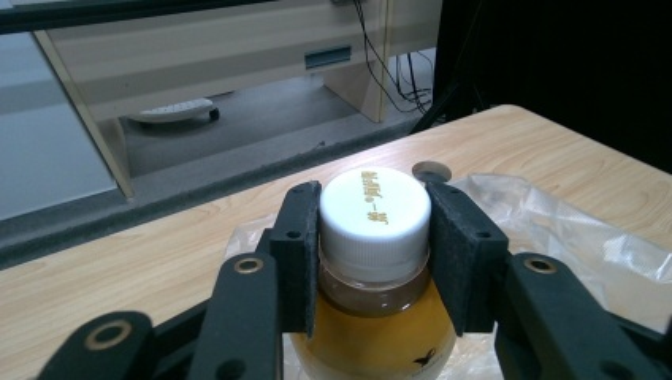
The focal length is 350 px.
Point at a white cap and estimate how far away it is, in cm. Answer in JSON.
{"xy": [374, 200], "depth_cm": 8.6}
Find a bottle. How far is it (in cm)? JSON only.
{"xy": [384, 334], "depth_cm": 8.1}
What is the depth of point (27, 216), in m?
1.24
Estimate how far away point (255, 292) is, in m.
0.06
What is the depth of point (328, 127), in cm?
171.3
